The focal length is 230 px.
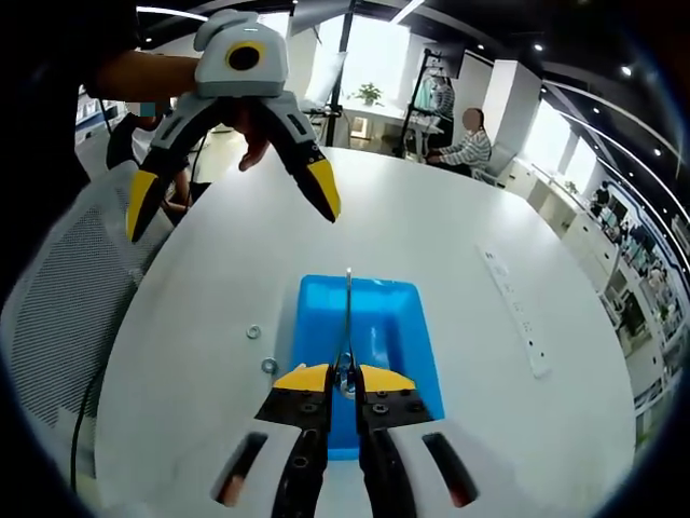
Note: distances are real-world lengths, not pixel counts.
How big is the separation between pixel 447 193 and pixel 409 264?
1.206 ft

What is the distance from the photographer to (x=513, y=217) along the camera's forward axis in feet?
1.94

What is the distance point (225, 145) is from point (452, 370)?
353.8 centimetres

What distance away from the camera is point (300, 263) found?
0.31m

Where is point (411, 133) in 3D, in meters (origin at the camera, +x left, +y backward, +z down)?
(-0.661, -1.999, -1.341)

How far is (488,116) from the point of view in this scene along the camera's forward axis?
278.8cm

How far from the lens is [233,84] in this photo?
120 millimetres

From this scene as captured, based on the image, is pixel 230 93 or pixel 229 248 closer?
pixel 230 93

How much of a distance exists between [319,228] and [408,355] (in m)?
0.24

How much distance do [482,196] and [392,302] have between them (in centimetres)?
62.5

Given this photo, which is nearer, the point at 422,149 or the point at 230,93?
the point at 230,93

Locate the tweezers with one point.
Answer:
(347, 324)

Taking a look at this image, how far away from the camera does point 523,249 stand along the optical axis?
17.98 inches

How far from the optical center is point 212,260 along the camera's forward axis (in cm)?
28.2

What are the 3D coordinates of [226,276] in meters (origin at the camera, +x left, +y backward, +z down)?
(0.156, -0.267, 0.017)

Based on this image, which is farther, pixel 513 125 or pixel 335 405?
pixel 513 125

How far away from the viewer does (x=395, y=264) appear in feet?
1.10

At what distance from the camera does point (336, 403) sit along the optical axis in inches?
7.31
